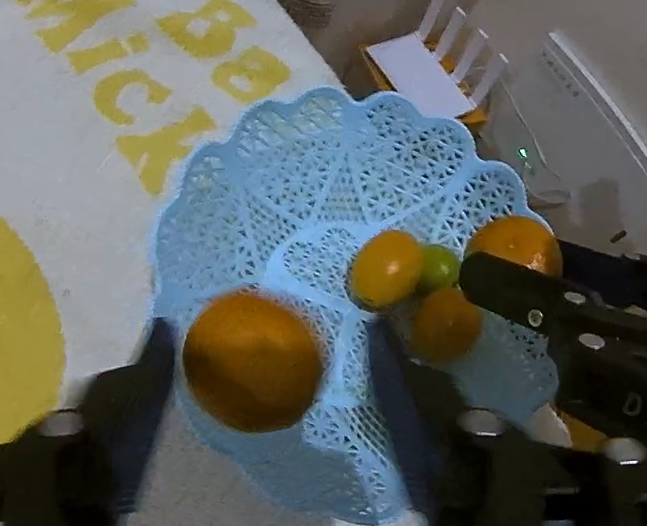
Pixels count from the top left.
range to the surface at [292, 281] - 27 cm
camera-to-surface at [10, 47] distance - 27 cm
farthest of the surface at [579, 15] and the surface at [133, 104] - The surface at [579, 15]
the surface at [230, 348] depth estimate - 11 cm
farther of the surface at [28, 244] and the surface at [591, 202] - The surface at [591, 202]
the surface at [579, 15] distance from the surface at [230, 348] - 92 cm
